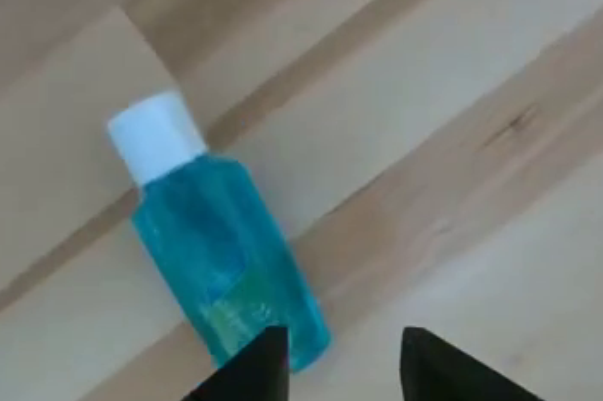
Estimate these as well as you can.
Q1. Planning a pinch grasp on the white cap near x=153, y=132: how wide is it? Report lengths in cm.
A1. 2.1cm

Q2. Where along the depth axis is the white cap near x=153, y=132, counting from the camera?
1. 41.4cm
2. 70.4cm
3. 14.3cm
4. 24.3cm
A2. 3.

